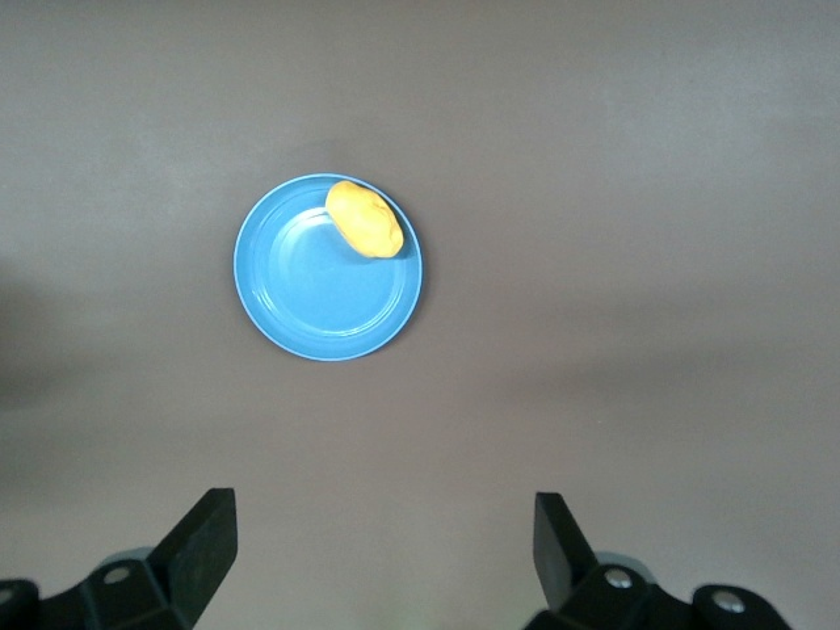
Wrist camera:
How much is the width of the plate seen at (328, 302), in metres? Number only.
0.20
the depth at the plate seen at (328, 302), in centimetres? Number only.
56
